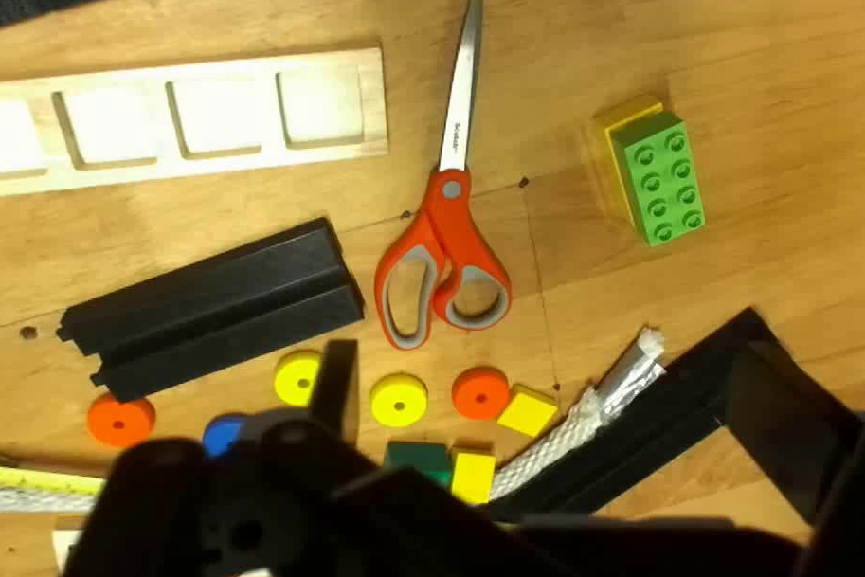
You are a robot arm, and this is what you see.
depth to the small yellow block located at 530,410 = 460 mm
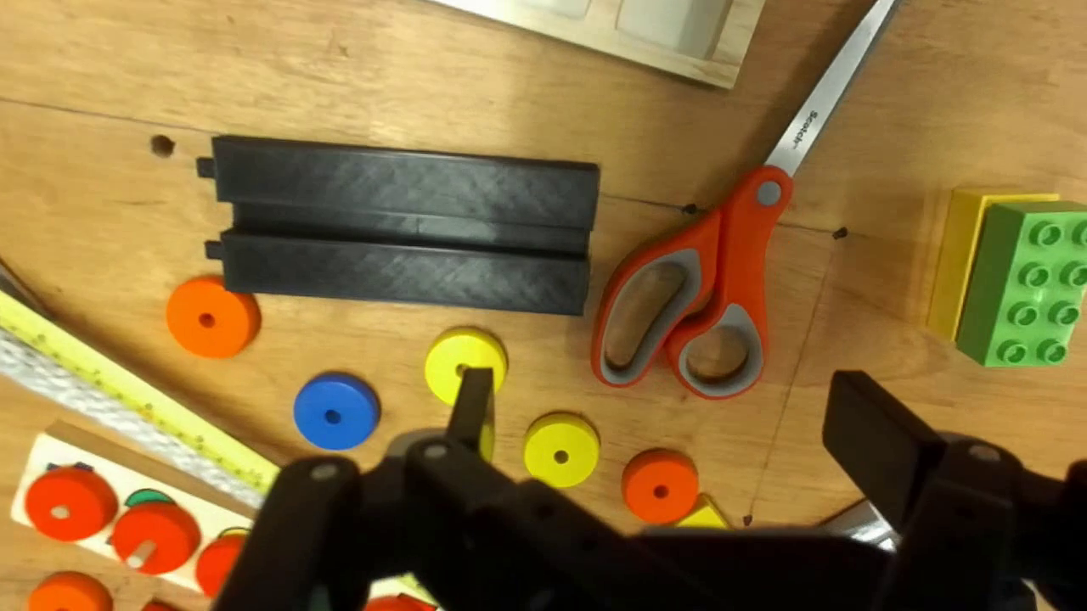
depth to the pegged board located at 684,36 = 242 mm
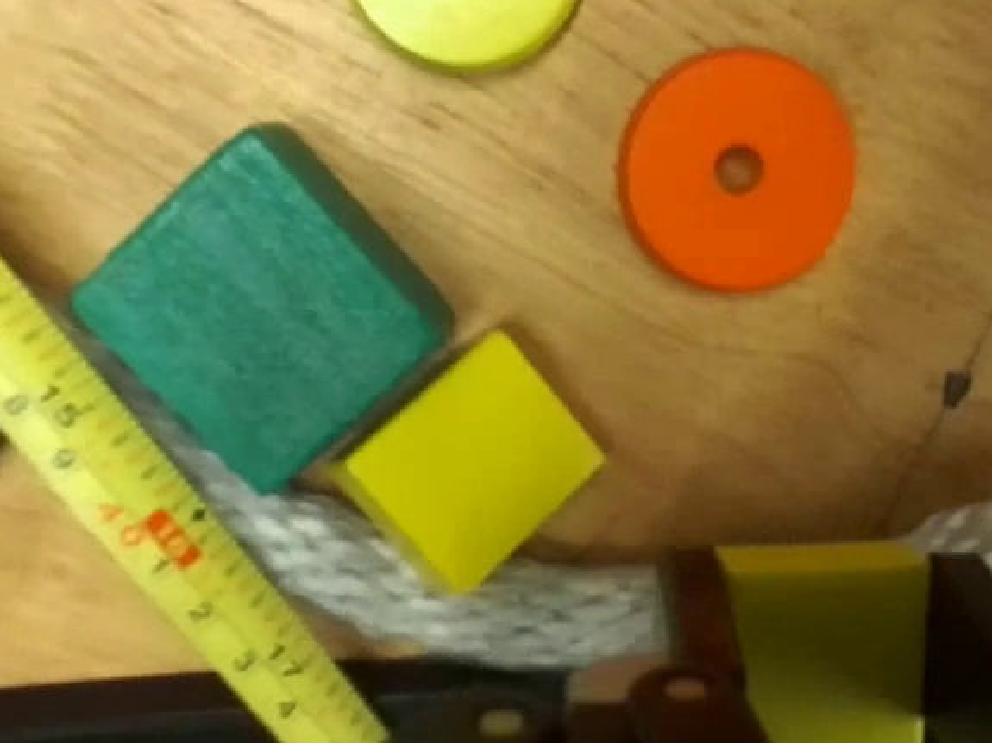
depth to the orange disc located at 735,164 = 199 mm
